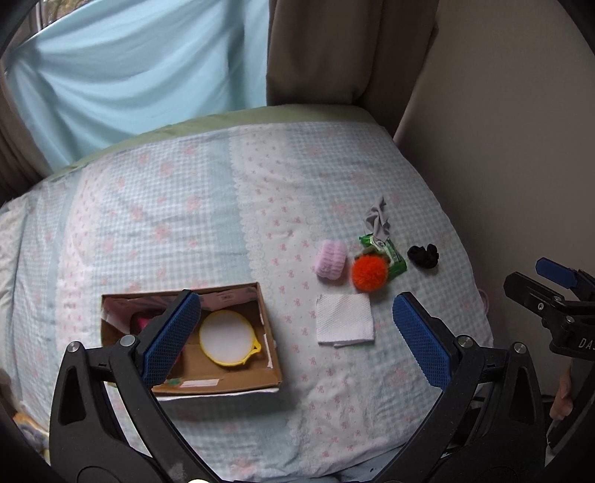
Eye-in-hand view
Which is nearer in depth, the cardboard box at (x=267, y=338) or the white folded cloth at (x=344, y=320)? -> The cardboard box
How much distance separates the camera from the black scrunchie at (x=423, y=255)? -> About 468 millimeters
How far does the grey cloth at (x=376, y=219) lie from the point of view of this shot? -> About 503 millimeters
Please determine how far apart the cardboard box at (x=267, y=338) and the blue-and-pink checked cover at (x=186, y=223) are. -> About 337 millimeters
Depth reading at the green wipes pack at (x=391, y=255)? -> About 468 millimeters
